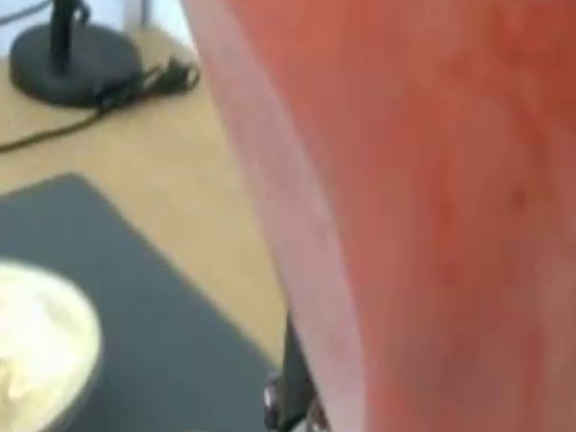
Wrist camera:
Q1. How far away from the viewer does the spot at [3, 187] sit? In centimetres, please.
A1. Roughly 59.5 cm from the viewpoint.

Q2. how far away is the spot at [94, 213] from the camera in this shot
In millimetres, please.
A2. Maybe 591 mm.

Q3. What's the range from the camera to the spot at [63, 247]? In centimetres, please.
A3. Somewhere near 55.9 cm.

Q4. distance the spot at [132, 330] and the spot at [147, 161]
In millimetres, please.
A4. My estimate is 171 mm.

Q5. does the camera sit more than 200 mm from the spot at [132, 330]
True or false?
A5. true

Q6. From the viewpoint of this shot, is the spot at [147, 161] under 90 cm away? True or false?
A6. true

